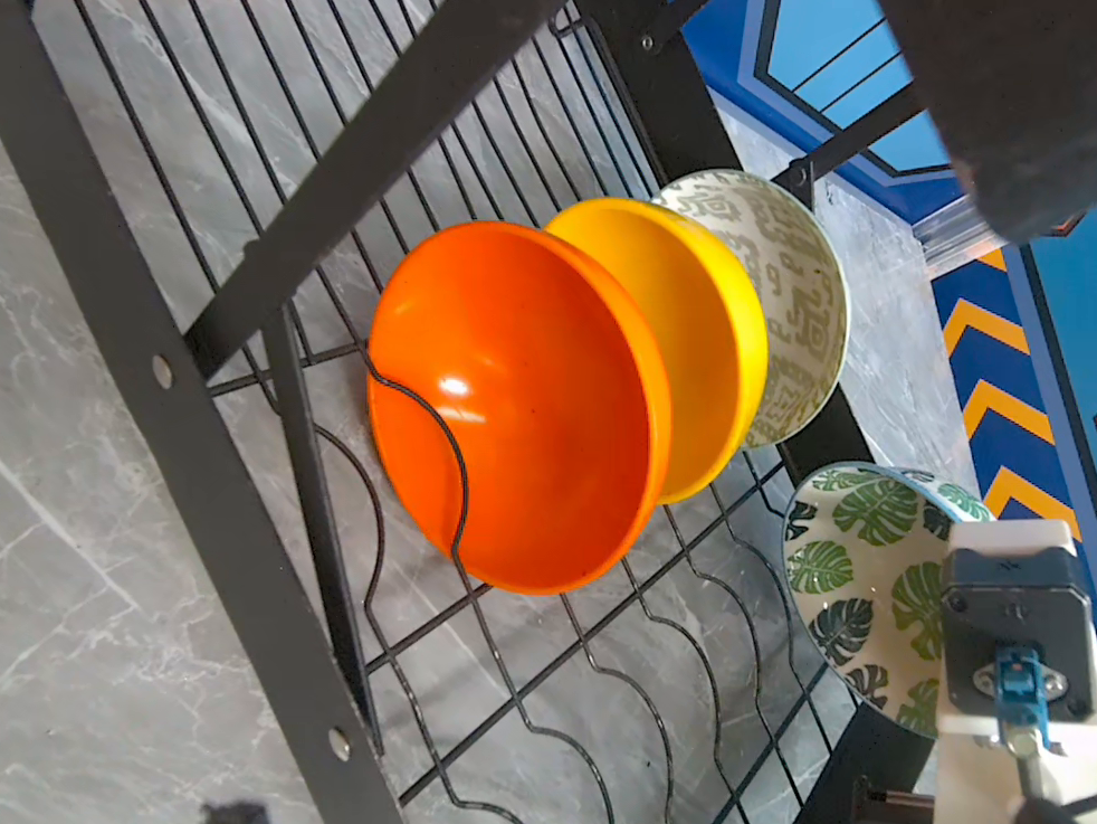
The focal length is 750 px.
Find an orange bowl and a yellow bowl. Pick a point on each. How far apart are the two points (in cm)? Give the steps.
Orange bowl: at (513, 333), depth ≈ 24.9 cm
Yellow bowl: at (685, 277), depth ≈ 25.4 cm
Gap in the image plane ≈ 6.0 cm
Depth gap = 25.4 − 24.9 = 0.5 cm
Distance = √(gap in the image plane² + depth gap²) = √(6.0² + 0.5²) = 6.0 cm
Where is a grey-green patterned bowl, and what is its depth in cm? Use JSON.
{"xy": [870, 520], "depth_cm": 34.2}
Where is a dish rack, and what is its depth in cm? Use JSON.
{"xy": [267, 91], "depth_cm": 28.3}
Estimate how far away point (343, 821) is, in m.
0.212
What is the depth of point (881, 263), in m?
0.643
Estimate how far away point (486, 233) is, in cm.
22.3
